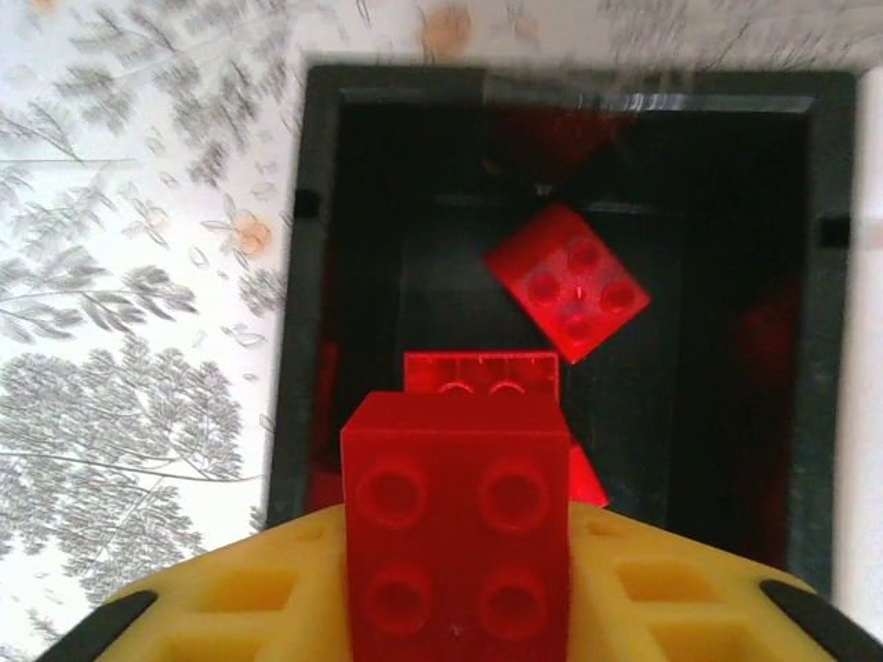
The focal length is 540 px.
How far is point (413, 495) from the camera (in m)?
0.072
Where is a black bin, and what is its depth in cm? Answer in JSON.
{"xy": [700, 413], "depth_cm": 15.5}
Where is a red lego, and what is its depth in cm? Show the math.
Position in the image: (458, 562)
Edge pixels: (346, 527), (566, 527)
Size in the image = 566 - 346 = 220 px
Physical size ~ 3.0 cm
Distance = focal length * physical size / size in the image = 540 * 3.0 / 220 = 7.4 cm
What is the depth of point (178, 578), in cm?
6.7
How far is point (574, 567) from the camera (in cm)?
7.2
